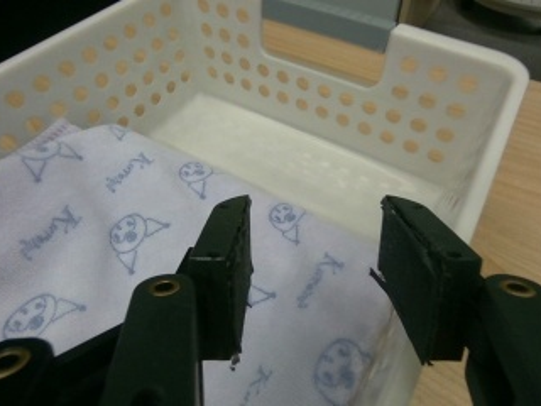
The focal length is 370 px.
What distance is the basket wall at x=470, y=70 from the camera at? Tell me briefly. Depth: 16.6 centimetres.
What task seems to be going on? Handling a cloth in a basket
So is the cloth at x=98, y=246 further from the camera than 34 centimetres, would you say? Nope
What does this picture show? It shows a black gripper reaching over a pale patterned cloth in a white perforated basket.
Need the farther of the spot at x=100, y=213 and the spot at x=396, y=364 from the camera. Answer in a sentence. I'd go with the spot at x=100, y=213.
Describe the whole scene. A dark two-fingered gripper is held over a white plastic basket with round holes in its sides. Inside the basket lies a pale cloth printed with blue cartoon faces and lettering. The basket sits on a light wood-look surface.
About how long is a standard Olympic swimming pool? An Olympic swimming pool is 50 metres long.
